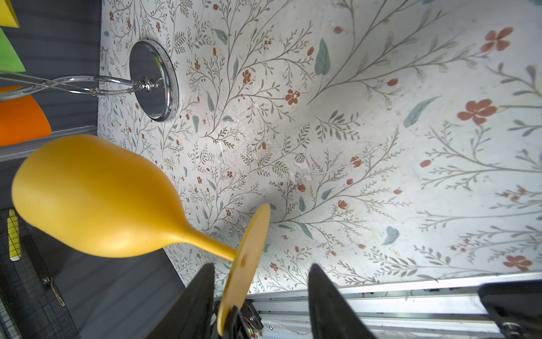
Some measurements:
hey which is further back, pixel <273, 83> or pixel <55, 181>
Pixel <273, 83> is farther.

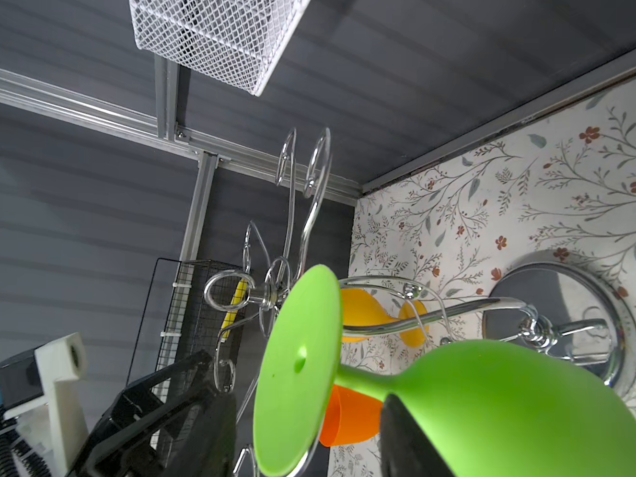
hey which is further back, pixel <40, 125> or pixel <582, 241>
Pixel <40, 125> is farther.

